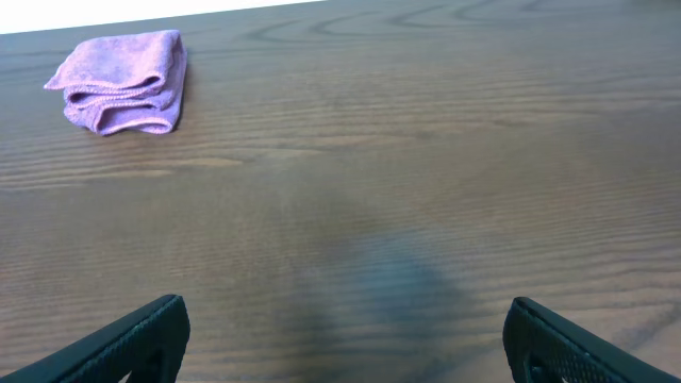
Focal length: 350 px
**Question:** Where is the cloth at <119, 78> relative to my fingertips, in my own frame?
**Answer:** Left by 221 millimeters, up by 24 millimeters, forward by 282 millimeters

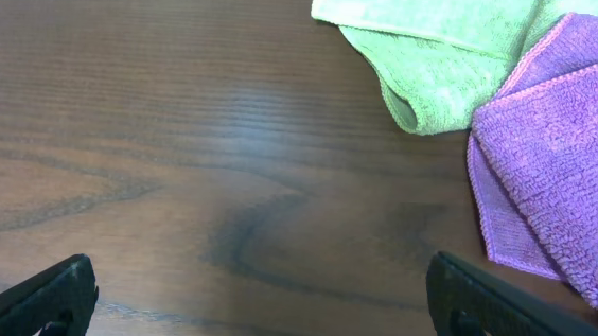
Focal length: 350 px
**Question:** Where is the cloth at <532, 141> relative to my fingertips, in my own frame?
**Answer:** Right by 148 millimeters, up by 2 millimeters, forward by 98 millimeters

